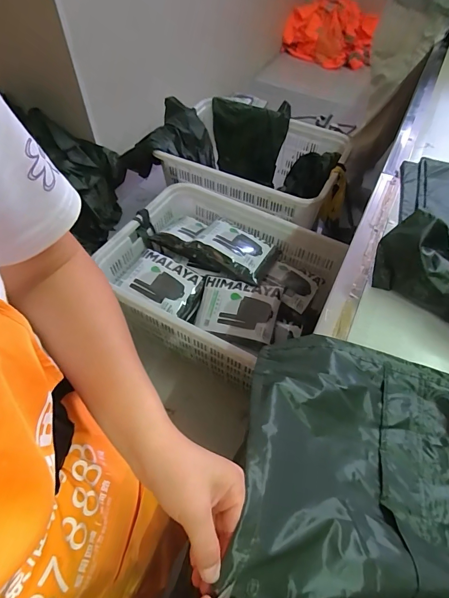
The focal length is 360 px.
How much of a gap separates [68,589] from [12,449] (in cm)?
18.8

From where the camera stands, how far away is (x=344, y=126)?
2.534m

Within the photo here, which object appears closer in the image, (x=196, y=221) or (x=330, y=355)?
(x=330, y=355)

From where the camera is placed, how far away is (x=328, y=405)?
44.1 centimetres

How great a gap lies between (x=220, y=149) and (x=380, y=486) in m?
1.816

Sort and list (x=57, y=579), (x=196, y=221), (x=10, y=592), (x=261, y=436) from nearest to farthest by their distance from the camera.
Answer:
(x=10, y=592) → (x=57, y=579) → (x=261, y=436) → (x=196, y=221)

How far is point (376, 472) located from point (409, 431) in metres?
0.081

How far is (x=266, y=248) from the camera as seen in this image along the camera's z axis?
4.297ft

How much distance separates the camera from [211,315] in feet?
3.946

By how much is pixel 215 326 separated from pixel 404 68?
1.327 metres

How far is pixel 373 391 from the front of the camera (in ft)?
1.567

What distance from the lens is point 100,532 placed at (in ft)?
1.027

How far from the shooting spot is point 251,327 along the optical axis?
1146 millimetres

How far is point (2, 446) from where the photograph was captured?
6.59 inches

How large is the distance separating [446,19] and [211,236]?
45.96 inches

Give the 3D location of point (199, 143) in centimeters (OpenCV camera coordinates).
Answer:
(-11.1, -71.7, 166.1)

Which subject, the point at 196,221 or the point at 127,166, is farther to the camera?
the point at 127,166

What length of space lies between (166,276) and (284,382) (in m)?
0.871

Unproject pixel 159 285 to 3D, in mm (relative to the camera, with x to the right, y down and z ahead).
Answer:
(-221, -47, 1236)

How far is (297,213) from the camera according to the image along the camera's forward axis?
1409 millimetres

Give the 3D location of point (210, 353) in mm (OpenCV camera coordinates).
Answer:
(-45, 181, 1177)

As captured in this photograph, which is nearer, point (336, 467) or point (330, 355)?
point (336, 467)

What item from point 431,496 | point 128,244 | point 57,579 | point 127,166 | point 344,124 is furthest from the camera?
point 344,124
